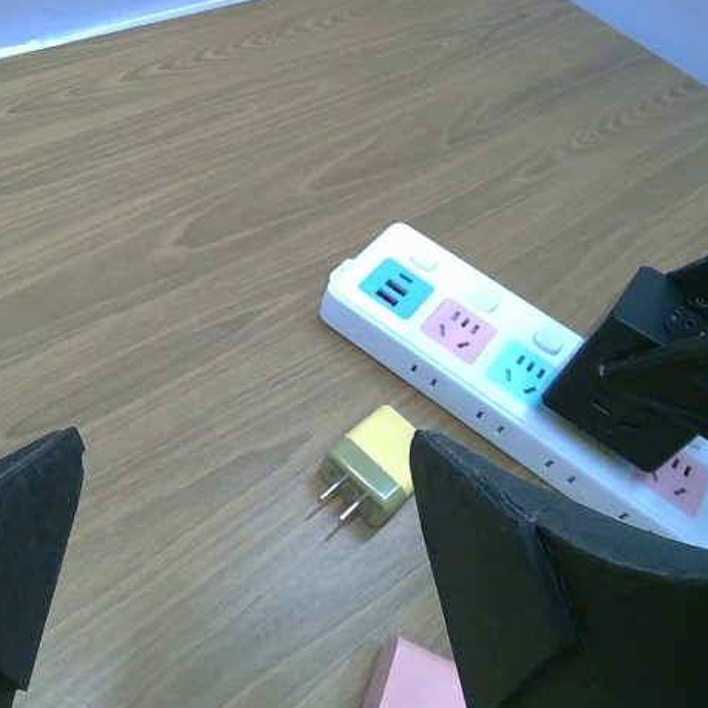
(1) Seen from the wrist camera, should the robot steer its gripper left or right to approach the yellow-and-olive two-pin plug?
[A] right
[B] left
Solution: [A] right
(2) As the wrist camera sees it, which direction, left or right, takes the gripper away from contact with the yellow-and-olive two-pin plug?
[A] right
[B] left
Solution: [B] left
